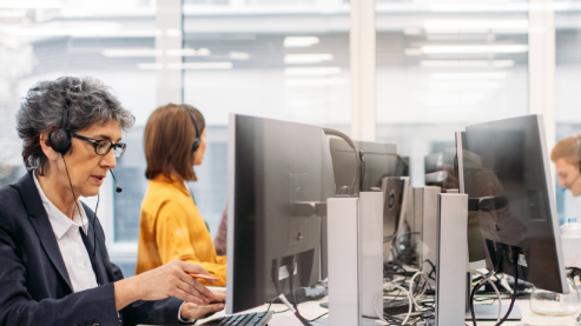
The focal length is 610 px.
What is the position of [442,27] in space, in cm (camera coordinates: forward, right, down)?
(359, 90, -80)

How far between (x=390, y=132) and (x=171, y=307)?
7.34ft

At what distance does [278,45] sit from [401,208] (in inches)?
76.4

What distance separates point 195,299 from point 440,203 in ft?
1.93

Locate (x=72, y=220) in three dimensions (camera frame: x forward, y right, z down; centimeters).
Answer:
(161, -54, 15)

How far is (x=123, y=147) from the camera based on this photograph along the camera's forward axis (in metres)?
1.66

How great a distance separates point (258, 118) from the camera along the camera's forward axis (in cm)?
116

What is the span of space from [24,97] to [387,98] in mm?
2350

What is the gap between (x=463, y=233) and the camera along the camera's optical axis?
123 cm

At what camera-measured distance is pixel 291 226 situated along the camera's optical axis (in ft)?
4.06

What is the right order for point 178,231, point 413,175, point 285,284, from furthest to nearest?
point 413,175 → point 178,231 → point 285,284

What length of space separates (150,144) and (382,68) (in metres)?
1.63

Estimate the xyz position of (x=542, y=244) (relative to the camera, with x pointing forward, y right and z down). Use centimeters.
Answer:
(115, 50, 16)

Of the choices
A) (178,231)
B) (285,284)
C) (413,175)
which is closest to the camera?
(285,284)

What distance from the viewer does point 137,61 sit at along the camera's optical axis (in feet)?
12.7

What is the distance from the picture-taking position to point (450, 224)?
123cm

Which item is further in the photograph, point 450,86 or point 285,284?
point 450,86

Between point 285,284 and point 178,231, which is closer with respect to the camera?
point 285,284

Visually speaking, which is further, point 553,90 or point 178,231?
point 553,90

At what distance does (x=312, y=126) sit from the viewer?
136cm

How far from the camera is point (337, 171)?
1.49 metres

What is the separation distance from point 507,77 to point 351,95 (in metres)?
0.92

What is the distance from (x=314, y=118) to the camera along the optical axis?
3.65 m
